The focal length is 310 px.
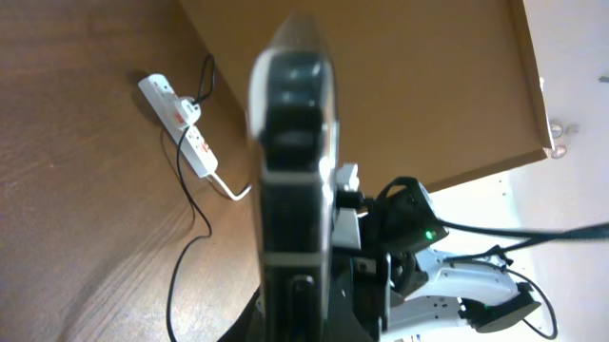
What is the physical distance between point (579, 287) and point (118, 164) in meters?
3.79

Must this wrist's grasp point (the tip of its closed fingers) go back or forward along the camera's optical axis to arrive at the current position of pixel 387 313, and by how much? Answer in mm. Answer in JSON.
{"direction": "forward", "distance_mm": 146}

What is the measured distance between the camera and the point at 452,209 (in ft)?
9.61

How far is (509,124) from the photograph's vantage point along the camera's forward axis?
0.87 m

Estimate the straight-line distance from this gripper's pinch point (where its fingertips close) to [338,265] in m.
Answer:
0.14

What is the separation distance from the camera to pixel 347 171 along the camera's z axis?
25.0 centimetres

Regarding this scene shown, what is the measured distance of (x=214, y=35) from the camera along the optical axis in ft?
2.95

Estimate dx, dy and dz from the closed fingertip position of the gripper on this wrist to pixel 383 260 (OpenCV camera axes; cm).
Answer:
(6.3, 3.7, 14.8)

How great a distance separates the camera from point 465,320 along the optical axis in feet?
1.60

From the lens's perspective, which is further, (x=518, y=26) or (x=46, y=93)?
(x=518, y=26)

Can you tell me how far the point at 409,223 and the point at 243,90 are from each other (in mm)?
782

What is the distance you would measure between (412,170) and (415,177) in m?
0.03

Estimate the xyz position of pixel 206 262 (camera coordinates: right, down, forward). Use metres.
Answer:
(-0.168, 0.156, 0.528)

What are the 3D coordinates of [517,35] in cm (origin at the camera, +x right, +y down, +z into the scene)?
(53.6, -34.4, 77.1)

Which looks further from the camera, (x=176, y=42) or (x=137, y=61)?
(x=176, y=42)

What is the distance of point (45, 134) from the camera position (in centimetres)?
35.3

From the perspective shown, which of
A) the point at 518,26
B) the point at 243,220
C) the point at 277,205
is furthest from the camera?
the point at 518,26

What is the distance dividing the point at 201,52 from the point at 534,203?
3.04 m

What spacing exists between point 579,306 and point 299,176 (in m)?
3.99

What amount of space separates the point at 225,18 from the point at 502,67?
0.77m

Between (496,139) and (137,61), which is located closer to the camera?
(137,61)

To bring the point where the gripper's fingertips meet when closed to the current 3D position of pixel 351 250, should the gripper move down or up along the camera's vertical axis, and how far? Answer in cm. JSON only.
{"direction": "down", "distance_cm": 3.1}

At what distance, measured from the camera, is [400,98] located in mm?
887

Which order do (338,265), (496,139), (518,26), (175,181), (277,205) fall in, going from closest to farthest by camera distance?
(277,205), (338,265), (175,181), (518,26), (496,139)

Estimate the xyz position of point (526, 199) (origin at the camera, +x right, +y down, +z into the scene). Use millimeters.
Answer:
(1973, 251, 2721)

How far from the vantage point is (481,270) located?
0.42 meters

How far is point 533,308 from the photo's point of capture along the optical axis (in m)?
0.43
